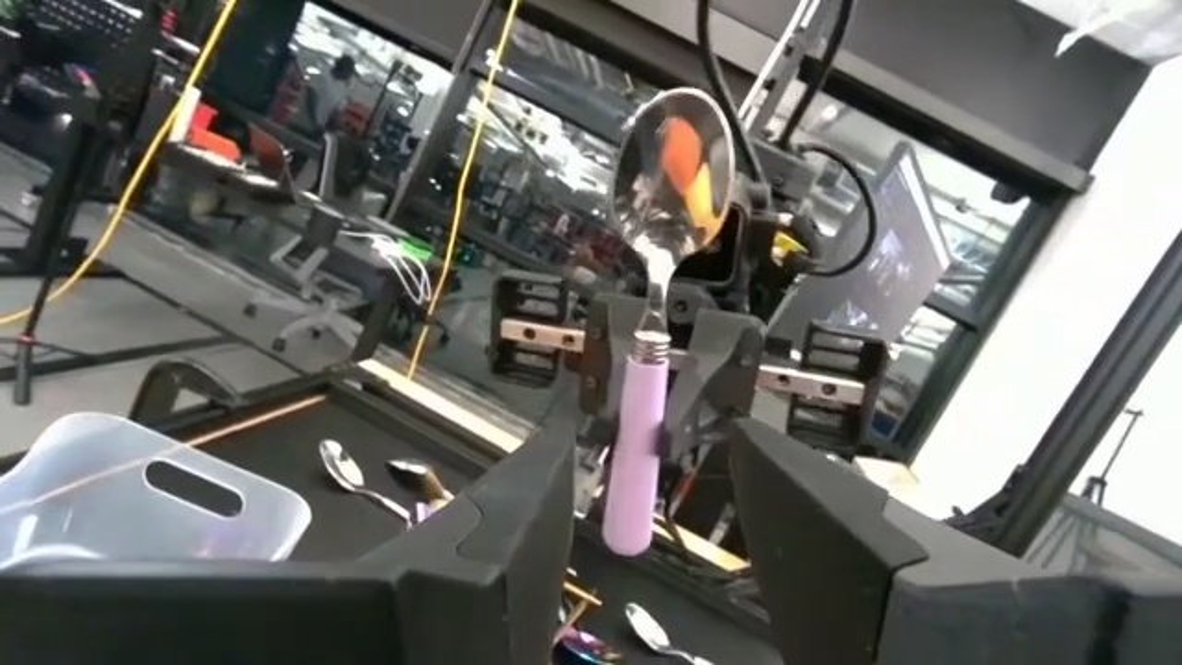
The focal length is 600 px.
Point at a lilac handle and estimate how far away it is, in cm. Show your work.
Location: (636, 435)
Edges: (613, 454), (659, 459)
Size in the image = √((659 - 613)² + (459 - 454)²) = 46 px
Actual size ≈ 1.6 cm
Depth = focal length × actual size / size in the image = 600 × 1.6 / 46 = 20.9 cm
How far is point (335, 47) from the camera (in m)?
3.28
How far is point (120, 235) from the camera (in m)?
3.12
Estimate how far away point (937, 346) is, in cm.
351.5
